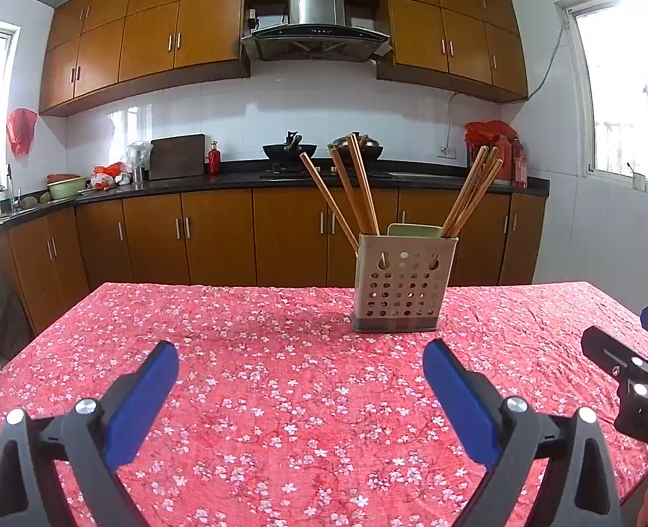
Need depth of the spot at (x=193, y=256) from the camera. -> Roughly 1.47m
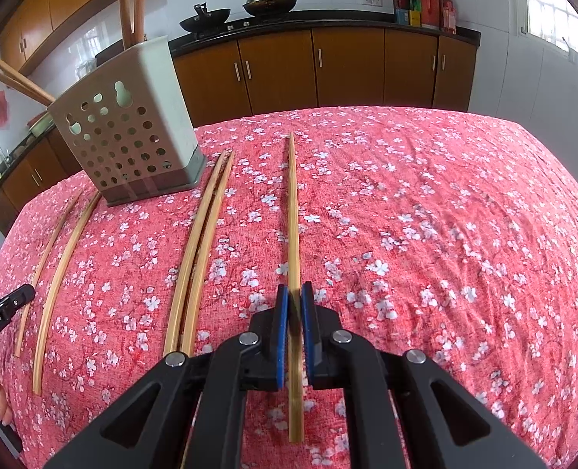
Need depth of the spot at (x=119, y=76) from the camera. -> Roughly 0.11m
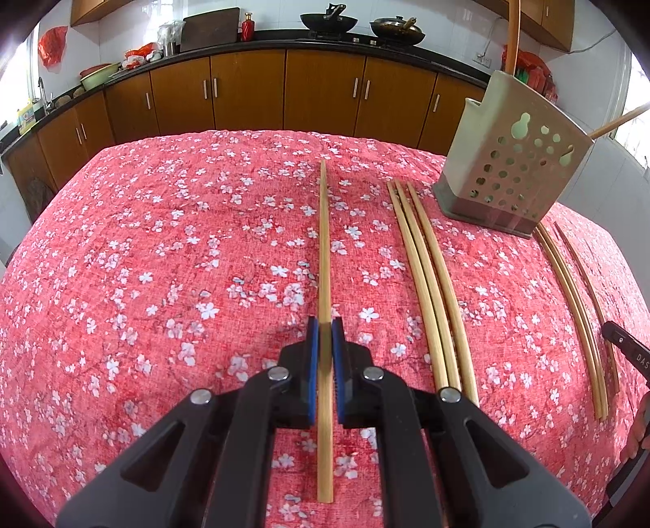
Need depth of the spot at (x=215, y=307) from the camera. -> Roughly 0.13m
